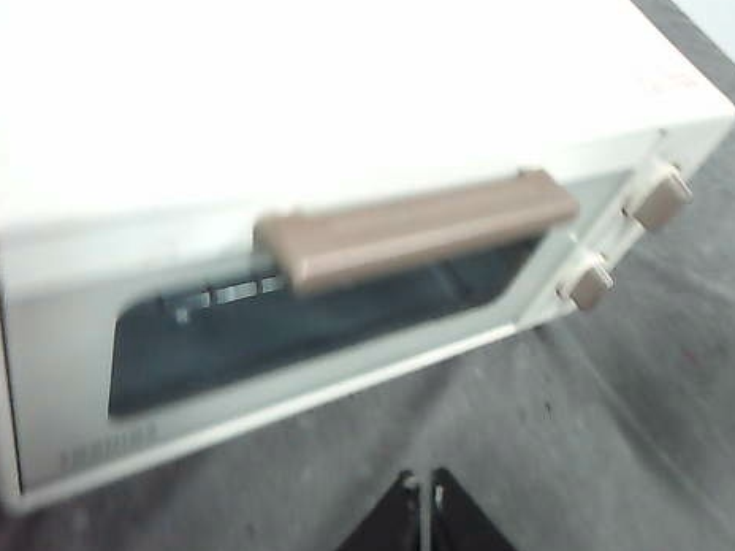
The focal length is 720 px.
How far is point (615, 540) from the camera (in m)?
0.443
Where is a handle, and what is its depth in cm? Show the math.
Pixel: (415, 231)
Edges: (412, 195), (424, 264)
Size in the image = √((424 − 412)² + (264 − 195)²) = 70 px
Real size ≈ 2.6 cm
Depth = focal length × real size ÷ size in the image = 720 × 2.6 ÷ 70 = 26.7 cm
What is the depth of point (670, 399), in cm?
53.9
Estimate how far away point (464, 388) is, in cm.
47.4
